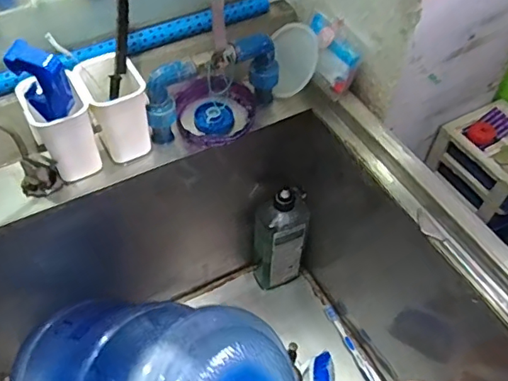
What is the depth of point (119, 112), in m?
0.63
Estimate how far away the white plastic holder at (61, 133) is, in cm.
64.8
